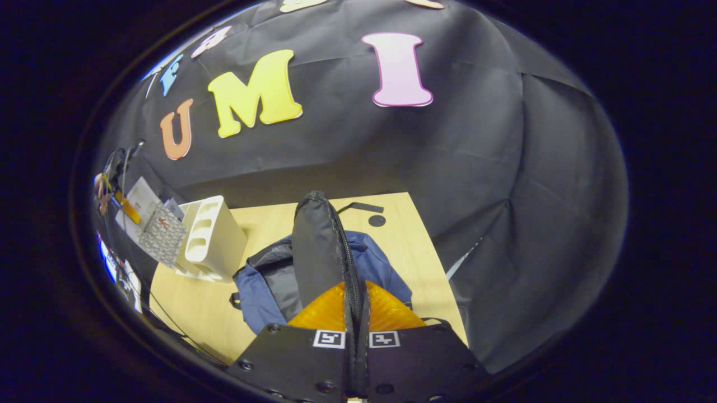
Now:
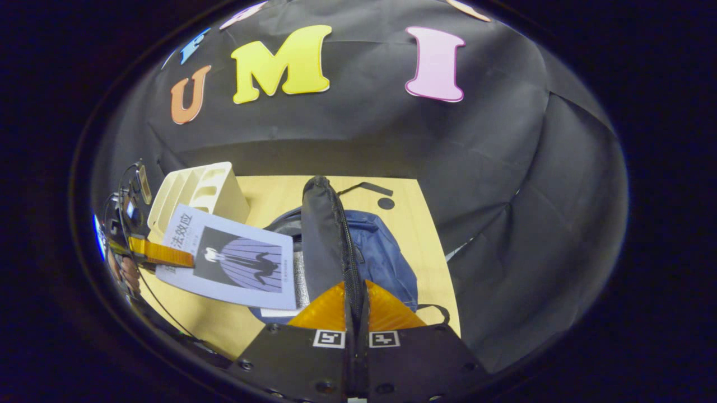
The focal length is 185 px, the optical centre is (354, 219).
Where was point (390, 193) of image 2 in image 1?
[380, 210]
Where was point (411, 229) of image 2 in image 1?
[406, 243]
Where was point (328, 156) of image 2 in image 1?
[315, 181]
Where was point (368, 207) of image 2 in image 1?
[358, 227]
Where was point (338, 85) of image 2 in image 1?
[310, 108]
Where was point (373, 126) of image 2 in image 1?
[351, 145]
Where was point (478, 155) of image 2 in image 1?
[464, 157]
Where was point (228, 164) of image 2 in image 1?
[220, 198]
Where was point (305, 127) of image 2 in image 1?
[288, 155]
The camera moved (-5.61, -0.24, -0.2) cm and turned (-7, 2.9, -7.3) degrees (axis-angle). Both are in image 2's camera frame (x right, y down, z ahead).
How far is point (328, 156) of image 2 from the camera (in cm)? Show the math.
In image 1: (315, 181)
Lens distortion: too large to triangulate
Estimated depth ≈ 62.1 cm
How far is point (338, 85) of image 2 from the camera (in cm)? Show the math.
In image 1: (310, 108)
Lens distortion: too large to triangulate
Estimated depth ≈ 39.6 cm
